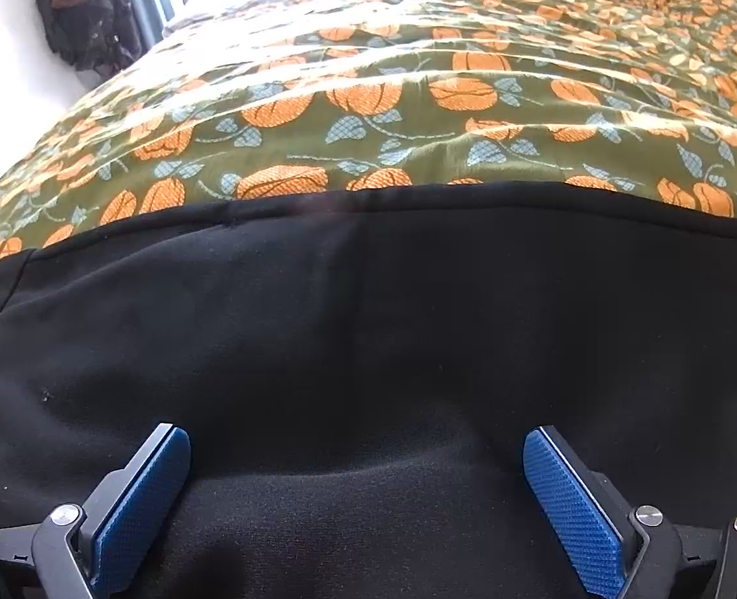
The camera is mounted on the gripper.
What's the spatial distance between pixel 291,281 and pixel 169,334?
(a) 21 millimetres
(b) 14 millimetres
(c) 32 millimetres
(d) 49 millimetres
(d)

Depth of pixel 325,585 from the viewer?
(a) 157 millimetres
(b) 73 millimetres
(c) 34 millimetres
(b)

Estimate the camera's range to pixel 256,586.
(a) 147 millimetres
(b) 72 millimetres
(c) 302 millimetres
(b)

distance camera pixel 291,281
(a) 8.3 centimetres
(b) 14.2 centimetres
(b)

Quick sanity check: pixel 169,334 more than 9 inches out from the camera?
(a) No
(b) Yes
(a)

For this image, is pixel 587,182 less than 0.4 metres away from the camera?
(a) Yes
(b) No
(a)

